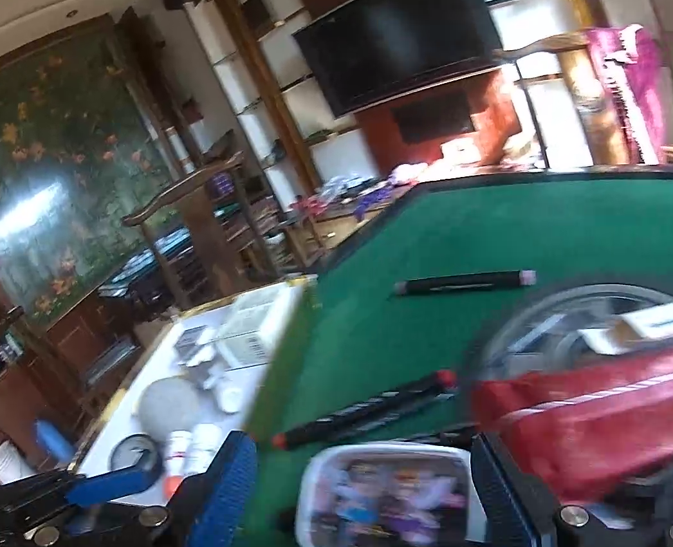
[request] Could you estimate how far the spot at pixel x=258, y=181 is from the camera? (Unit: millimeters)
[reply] Around 3304 millimeters.
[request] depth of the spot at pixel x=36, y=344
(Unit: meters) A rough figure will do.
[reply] Around 1.46 meters.
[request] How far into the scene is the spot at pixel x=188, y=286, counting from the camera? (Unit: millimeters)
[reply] Around 1650 millimeters.
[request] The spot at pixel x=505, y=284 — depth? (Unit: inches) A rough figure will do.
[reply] Around 14 inches.
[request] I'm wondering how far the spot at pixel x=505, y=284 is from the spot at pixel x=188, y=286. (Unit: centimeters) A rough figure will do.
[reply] Around 152 centimeters.
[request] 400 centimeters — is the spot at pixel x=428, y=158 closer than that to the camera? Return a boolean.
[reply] True
